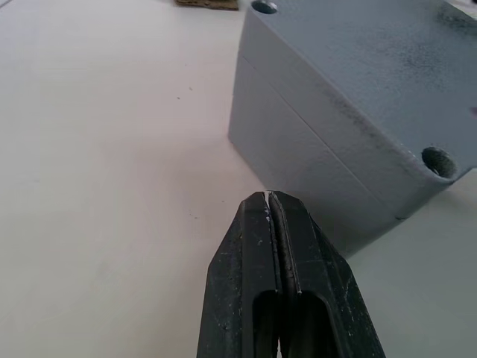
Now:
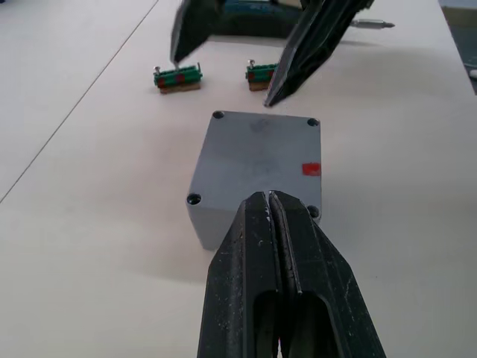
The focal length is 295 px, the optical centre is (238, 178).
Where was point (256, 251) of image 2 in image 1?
on the gripper
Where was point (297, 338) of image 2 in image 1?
on the gripper
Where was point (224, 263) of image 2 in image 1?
on the gripper
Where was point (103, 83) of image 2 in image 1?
out of view
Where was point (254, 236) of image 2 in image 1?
on the gripper
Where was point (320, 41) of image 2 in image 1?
moved
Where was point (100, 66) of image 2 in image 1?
out of view
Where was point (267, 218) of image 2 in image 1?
on the gripper
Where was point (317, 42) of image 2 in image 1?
moved
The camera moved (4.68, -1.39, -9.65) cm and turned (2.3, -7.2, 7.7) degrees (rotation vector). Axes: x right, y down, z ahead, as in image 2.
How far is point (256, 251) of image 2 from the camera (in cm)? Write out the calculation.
Same point in image 1: it moves with the camera, so can't triangulate
Depth by eye ≈ 6.4 cm
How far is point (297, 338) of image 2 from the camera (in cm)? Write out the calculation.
Same point in image 1: it moves with the camera, so can't triangulate
Depth by eye ≈ 6.0 cm
